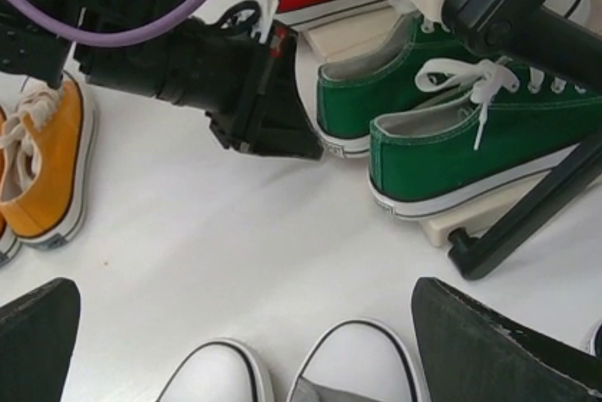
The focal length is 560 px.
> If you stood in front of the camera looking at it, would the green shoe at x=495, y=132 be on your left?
yes
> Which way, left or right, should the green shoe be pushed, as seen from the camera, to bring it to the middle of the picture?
left
